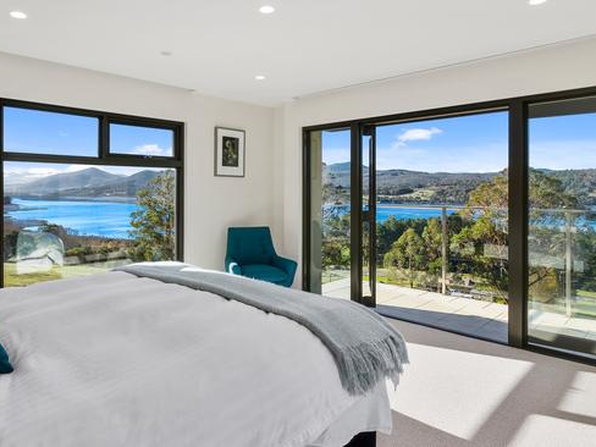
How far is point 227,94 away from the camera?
4946 millimetres

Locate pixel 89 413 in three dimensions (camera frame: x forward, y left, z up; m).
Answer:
(1.18, 0.54, -0.49)

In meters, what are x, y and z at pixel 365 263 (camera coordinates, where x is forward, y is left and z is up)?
(4.98, -0.71, -0.42)

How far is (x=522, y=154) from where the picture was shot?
12.6ft

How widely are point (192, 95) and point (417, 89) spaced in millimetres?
2247

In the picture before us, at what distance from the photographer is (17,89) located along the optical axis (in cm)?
362

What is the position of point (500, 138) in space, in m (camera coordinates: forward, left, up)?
(4.47, -1.87, 0.79)

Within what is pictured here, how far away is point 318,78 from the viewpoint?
4372 mm

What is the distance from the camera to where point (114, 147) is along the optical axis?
172 inches

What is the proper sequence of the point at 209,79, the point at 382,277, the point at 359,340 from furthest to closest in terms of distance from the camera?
the point at 382,277, the point at 209,79, the point at 359,340

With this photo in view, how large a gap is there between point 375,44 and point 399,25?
382 mm

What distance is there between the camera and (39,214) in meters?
3.98

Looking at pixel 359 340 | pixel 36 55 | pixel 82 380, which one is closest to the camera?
pixel 82 380

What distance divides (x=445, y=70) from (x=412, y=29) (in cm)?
114

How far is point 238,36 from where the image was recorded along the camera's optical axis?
3.21 metres

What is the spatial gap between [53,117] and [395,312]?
377cm

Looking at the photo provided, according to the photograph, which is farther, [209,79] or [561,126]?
[209,79]

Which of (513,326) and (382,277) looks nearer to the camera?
(513,326)

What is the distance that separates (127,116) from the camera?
14.3 feet

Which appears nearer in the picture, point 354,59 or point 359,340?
point 359,340

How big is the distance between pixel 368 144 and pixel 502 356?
2.37m

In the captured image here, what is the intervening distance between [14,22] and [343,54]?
7.56 feet

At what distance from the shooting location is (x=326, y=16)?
2.91m
